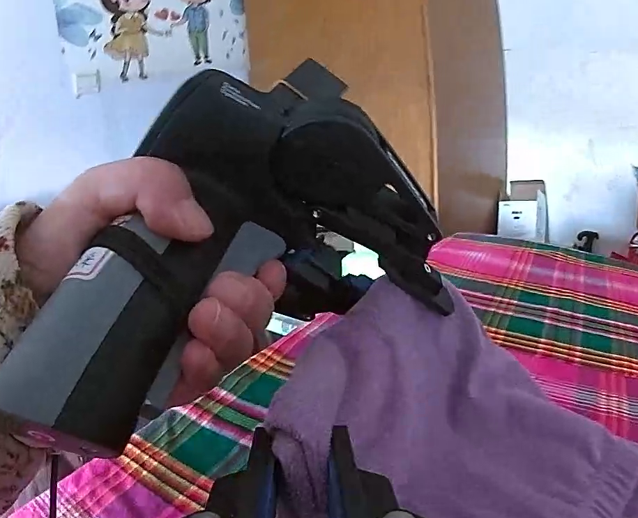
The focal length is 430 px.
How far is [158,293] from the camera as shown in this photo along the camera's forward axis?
117 millimetres

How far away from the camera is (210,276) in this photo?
5.13 inches

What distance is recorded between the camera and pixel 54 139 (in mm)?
1190

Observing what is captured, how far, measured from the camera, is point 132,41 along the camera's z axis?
1.311 metres

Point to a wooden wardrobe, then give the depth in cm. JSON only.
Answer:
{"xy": [376, 47], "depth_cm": 121.4}

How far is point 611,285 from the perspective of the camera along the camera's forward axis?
499 millimetres

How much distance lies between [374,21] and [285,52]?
0.417m

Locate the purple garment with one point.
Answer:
[480, 430]

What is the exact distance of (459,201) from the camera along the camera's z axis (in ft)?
4.472

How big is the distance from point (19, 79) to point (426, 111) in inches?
50.64

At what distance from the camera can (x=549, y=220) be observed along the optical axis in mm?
1529

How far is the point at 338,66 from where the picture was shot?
1.335 meters

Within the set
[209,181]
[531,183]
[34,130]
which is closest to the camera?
[209,181]

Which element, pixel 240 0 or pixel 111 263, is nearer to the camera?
pixel 111 263

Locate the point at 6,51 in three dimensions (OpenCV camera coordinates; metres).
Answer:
(-0.987, -0.735, 0.996)

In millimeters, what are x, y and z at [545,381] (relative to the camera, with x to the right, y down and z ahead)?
(200, 100, 326)

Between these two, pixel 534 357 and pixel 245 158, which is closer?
pixel 245 158

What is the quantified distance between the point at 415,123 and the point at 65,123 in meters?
1.127

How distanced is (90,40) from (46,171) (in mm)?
495
